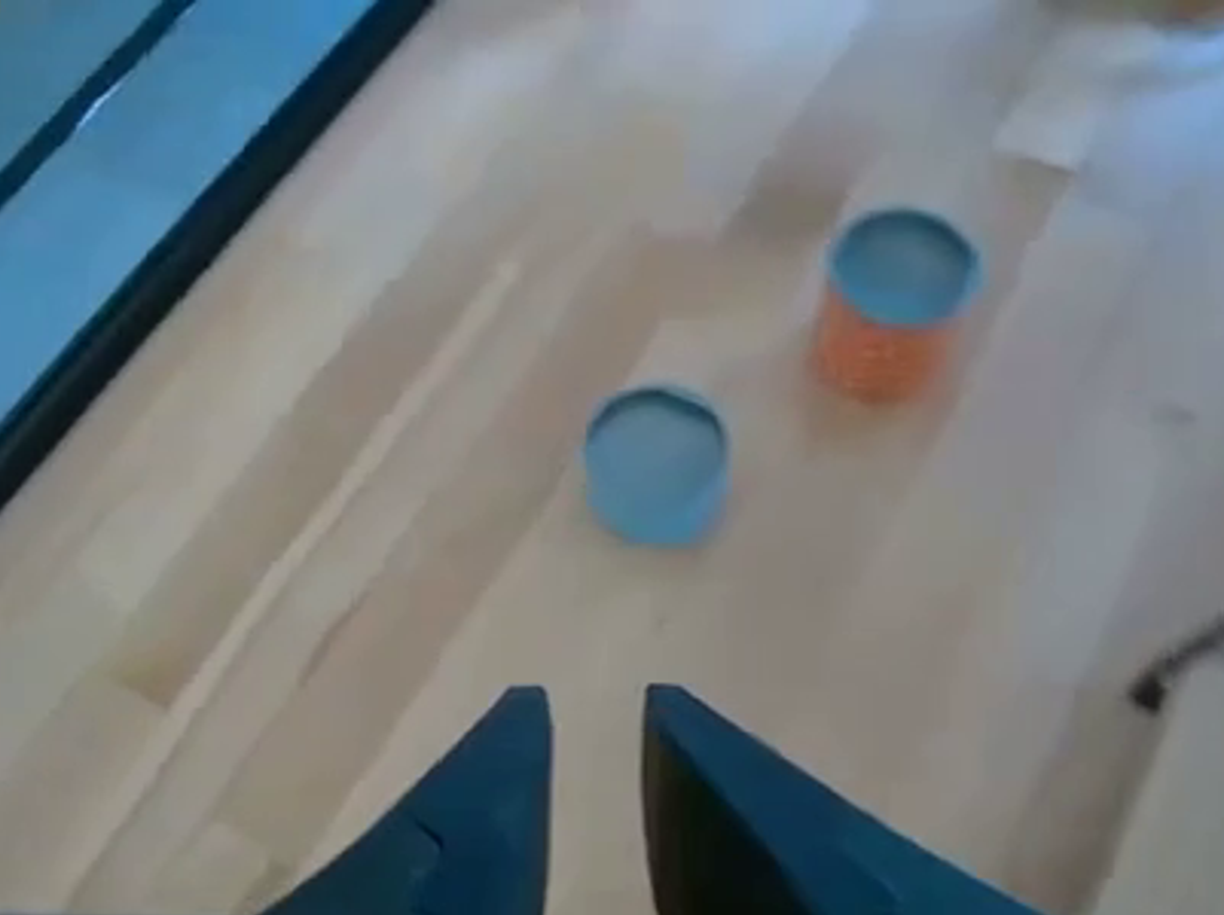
Suppose the orange-labelled can near (892, 300) stays put and the grey-topped can near (657, 471) is blown toward it. Would the grey-topped can near (657, 471) drift to the right in the photo? -> yes
If you stuck a marker halfway between the grey-topped can near (657, 471) and the orange-labelled can near (892, 300), which side of the marker would the orange-labelled can near (892, 300) be on, right or left? -> right
Scrolling through this picture from its lower end, which of the orange-labelled can near (892, 300) or the grey-topped can near (657, 471) do you come across first? -> the grey-topped can
Turn the image upside down: which of the grey-topped can near (657, 471) or the orange-labelled can near (892, 300) would now appear lower? -> the orange-labelled can
